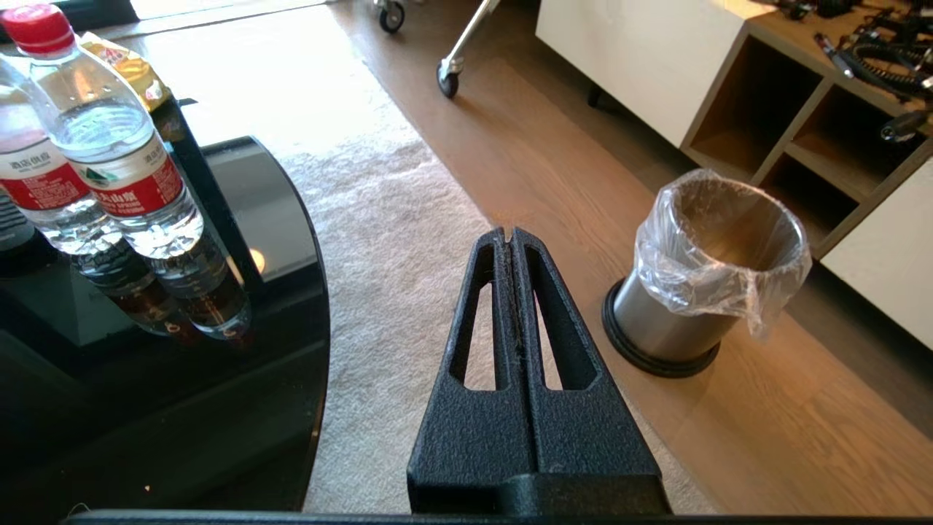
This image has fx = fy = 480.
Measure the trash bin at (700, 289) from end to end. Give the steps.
Real size ≈ 36.5 cm
Endpoints: (653, 372), (758, 189)
Size in the image = √((758 - 653)² + (372 - 189)²) = 211 px
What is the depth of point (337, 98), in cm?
135.4
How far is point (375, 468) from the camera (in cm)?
76.2
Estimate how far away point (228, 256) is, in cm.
44.8
